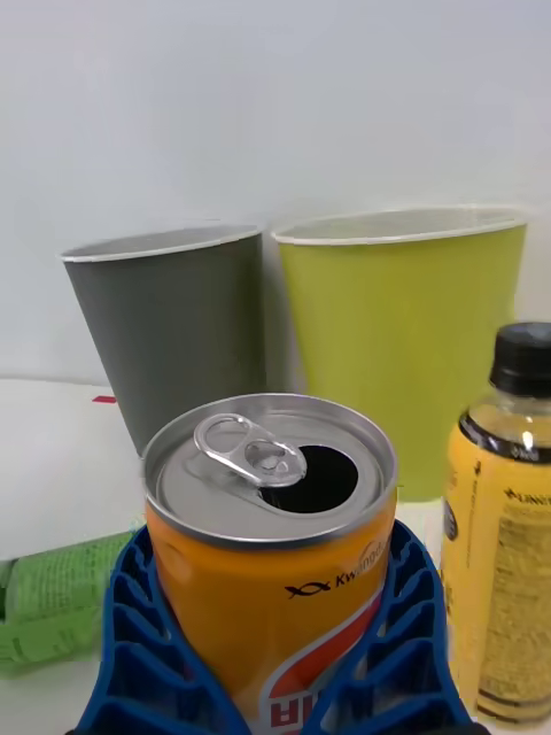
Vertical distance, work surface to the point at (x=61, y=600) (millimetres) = 52
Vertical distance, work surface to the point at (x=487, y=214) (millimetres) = 223
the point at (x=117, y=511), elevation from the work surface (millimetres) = 0
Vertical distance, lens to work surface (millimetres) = 276
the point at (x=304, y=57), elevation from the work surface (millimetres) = 374
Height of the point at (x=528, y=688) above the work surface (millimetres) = 38
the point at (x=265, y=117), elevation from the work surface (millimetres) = 329
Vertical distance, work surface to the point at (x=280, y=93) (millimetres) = 348
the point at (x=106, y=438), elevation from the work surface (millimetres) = 0
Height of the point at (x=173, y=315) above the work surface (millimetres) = 173
